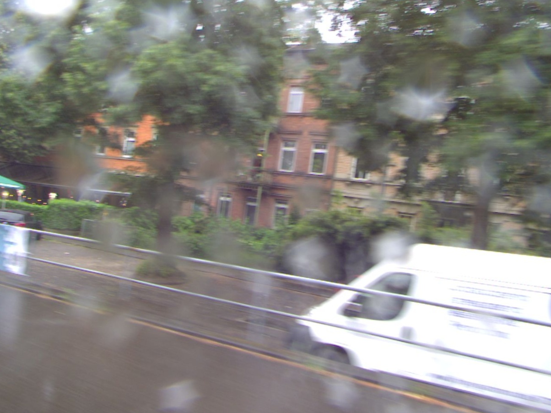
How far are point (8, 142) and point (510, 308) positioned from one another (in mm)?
33345

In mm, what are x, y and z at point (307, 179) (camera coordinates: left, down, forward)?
(-1993, -1626, 28183)

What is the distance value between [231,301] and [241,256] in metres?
8.14

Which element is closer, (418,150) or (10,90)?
(10,90)

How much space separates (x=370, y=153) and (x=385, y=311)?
7514 mm

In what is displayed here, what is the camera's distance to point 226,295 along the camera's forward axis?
1527cm

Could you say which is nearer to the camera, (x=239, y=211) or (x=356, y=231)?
(x=356, y=231)

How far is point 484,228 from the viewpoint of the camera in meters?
12.1

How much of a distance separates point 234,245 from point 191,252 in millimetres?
3651

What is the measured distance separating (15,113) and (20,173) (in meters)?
28.5

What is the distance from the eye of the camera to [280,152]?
29.2 m

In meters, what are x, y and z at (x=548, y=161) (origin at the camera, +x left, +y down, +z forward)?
(-5.37, -0.84, 8.95)

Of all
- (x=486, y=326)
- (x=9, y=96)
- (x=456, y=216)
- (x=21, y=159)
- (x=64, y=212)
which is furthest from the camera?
(x=21, y=159)

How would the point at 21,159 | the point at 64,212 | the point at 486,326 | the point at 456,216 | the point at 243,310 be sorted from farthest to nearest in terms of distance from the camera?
the point at 21,159 > the point at 64,212 > the point at 456,216 > the point at 243,310 > the point at 486,326

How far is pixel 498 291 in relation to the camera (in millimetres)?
5898

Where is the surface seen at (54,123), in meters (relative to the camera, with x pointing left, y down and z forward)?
(5.85, -2.11, 12.05)

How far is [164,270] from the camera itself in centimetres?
1595

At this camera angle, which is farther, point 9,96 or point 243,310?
point 243,310

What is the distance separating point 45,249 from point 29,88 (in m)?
10.4

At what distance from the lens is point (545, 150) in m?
8.53

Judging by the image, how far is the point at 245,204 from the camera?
98.4ft

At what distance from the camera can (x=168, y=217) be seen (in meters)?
16.4

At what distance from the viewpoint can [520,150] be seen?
347 inches
